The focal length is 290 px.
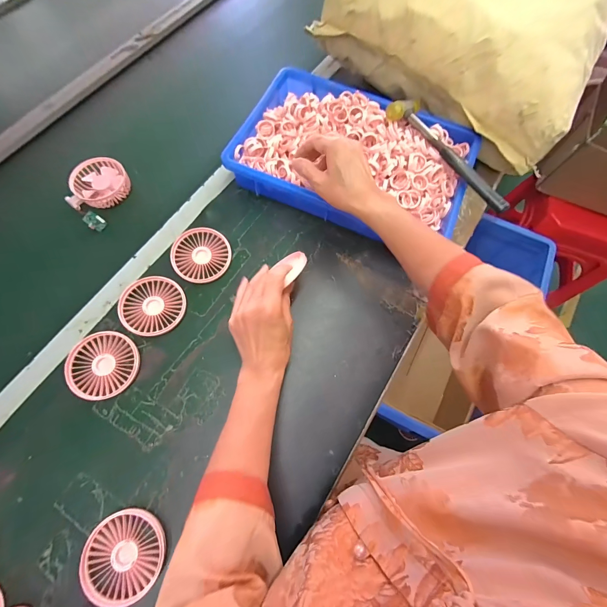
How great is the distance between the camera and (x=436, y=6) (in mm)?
413

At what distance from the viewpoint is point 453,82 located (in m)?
0.44

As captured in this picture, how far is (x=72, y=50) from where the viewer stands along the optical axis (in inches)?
34.13

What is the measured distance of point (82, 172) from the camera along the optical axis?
496 mm

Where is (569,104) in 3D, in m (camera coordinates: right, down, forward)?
(0.389, -0.292, 0.418)

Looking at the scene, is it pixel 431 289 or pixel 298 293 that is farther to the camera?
pixel 298 293

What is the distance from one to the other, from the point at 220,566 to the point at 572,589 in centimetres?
24.1

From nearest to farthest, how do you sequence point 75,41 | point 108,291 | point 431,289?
point 431,289, point 108,291, point 75,41

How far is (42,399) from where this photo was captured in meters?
0.37

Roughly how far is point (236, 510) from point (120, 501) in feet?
0.60

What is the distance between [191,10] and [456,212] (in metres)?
0.77

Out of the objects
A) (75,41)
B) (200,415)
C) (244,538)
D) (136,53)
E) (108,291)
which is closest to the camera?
(244,538)

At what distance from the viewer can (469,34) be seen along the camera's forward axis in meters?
0.41

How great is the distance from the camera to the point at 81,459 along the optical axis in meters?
0.36

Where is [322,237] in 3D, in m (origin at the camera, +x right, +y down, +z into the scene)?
(0.032, -0.110, 0.473)

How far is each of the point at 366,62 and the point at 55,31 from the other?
95.4 centimetres

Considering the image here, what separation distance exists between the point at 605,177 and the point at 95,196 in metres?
1.12

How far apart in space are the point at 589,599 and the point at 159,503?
39.0 centimetres

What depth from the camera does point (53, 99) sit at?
0.58 m

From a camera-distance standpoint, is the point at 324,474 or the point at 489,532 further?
the point at 324,474

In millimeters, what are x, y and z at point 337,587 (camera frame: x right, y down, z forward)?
(26, 211, 212)

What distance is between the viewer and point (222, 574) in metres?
0.24

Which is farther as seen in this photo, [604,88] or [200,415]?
[604,88]
